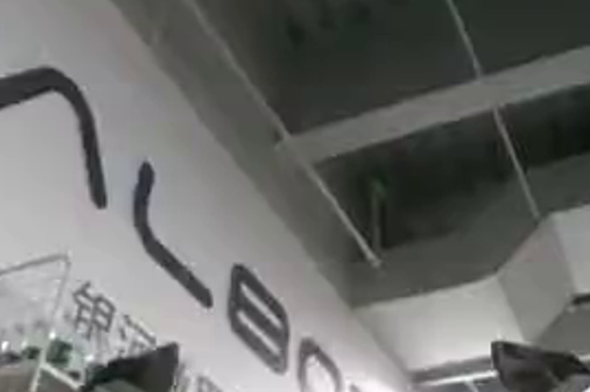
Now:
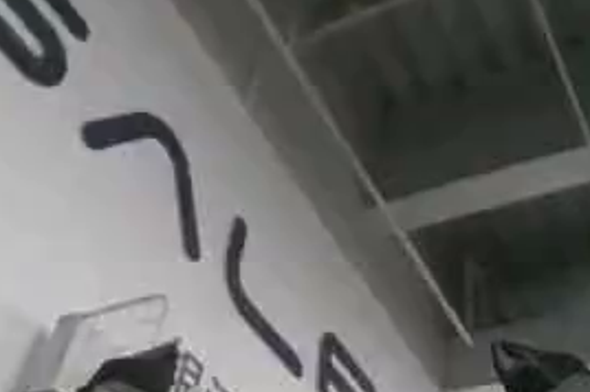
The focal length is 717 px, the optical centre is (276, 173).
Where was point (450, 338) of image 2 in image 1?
[357, 261]
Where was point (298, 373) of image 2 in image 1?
[208, 304]
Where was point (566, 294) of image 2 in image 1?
[464, 209]
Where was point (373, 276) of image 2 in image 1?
[276, 201]
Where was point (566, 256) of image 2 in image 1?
[464, 173]
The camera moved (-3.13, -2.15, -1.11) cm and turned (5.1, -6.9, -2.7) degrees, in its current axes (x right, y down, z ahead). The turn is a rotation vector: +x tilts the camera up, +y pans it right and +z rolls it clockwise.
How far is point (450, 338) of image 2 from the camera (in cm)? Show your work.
Same point in image 1: (357, 261)
Lens distortion: small
Corrected for the turn = (357, 261) rotated by (-5.1, 6.9, 2.7) degrees = (442, 335)
Disparity in x = 442 - 450 = -8 px, too small to triangulate
Estimated depth: about 206.1 cm
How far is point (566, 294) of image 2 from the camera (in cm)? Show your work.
Same point in image 1: (464, 209)
Lens distortion: small
Corrected for the turn = (464, 209) rotated by (-5.1, 6.9, 2.7) degrees = (558, 288)
Disparity in x = 558 - 566 = -8 px, too small to triangulate
Estimated depth: about 204.2 cm
